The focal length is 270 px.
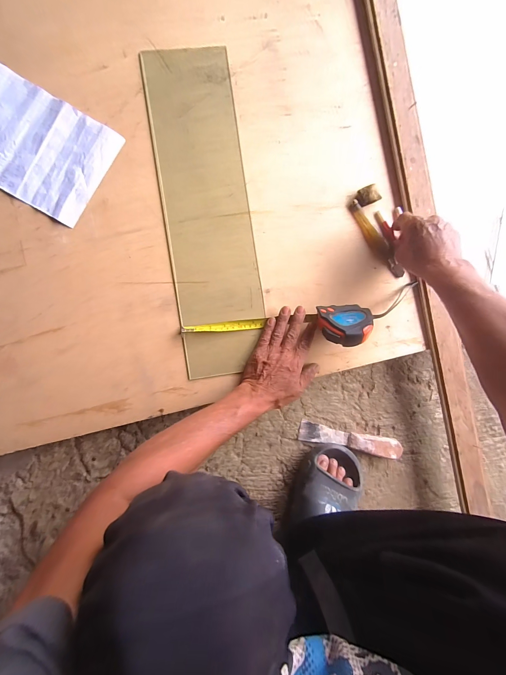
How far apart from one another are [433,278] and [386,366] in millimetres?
226

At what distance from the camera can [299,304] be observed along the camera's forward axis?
0.49 metres

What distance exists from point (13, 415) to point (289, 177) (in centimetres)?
62.2

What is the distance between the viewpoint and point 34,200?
450 millimetres

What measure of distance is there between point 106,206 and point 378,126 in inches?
19.97

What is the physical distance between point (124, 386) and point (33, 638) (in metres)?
0.33

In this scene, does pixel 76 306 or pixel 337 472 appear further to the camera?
pixel 337 472

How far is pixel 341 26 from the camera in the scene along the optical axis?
0.50 metres

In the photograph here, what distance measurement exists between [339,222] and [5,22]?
2.108ft

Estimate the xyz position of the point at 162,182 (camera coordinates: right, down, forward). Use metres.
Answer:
(-0.155, -0.267, 0.471)

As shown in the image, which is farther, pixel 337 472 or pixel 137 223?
pixel 337 472

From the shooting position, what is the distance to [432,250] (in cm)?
39.0

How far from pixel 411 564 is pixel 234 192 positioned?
0.54 meters

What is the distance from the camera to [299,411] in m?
0.55

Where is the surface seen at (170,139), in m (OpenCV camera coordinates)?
(-0.142, -0.341, 0.471)

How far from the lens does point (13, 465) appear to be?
49.2cm

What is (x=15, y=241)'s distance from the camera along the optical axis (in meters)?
0.45

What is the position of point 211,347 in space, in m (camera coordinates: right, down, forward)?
(-0.072, 0.017, 0.475)

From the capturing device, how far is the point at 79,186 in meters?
0.45

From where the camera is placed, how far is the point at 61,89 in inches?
17.80
